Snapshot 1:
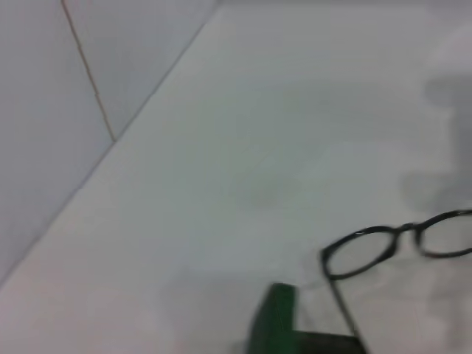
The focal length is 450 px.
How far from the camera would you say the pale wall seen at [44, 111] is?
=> ~0.377 m
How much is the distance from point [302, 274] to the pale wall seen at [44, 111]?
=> ~0.251 m
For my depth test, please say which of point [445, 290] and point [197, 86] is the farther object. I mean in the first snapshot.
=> point [197, 86]
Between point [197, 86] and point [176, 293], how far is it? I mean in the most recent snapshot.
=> ~0.287 m
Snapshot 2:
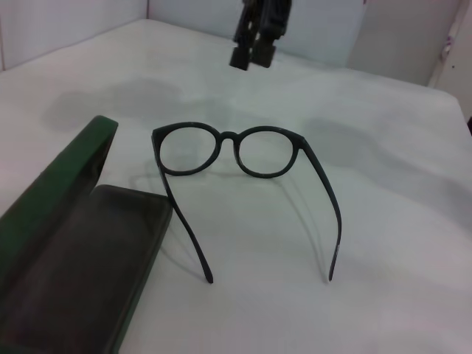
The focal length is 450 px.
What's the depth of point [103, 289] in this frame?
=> ~0.287 m
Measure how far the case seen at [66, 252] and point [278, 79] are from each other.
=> ~0.481 m
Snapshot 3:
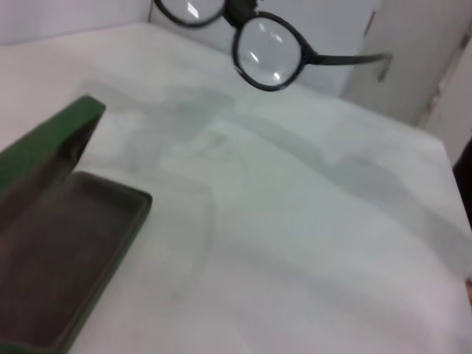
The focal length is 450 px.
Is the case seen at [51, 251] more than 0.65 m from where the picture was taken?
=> no
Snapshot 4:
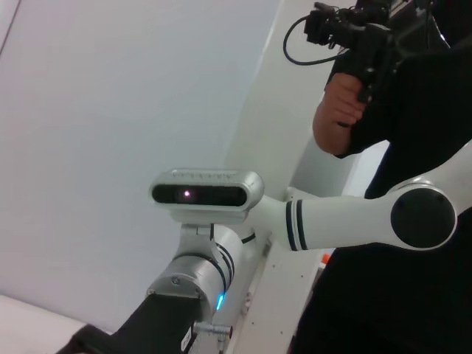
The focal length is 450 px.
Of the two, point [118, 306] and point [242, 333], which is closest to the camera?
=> point [118, 306]
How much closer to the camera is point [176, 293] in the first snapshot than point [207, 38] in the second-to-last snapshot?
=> 0.490 m
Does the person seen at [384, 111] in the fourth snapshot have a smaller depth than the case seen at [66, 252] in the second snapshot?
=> no
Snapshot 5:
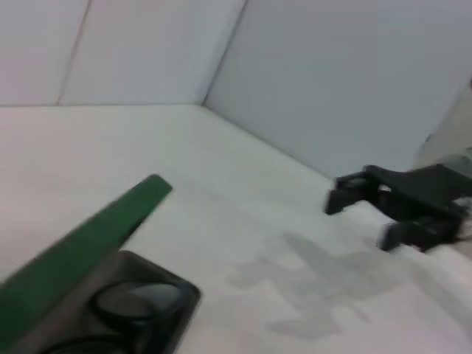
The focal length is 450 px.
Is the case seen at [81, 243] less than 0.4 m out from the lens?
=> yes
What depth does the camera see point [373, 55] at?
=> ~0.754 m
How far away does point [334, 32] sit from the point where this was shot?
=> ~0.774 m
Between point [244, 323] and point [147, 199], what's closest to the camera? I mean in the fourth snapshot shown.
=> point [147, 199]
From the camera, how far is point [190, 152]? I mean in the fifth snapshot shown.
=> ~0.600 m
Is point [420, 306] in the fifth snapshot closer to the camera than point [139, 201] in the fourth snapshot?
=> yes
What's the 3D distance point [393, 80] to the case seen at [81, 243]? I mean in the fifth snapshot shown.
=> ~0.675 m
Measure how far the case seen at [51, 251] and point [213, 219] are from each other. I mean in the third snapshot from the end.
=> ~0.134 m
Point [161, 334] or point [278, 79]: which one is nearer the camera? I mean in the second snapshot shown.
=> point [161, 334]
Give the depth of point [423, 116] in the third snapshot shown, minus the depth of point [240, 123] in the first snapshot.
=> 1.314 m
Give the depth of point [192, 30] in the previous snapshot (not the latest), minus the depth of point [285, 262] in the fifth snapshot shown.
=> 0.304 m
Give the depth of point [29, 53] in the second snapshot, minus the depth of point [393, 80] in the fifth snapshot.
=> -0.170 m
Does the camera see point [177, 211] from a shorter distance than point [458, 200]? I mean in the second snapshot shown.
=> yes
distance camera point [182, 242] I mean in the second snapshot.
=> ~0.347 m
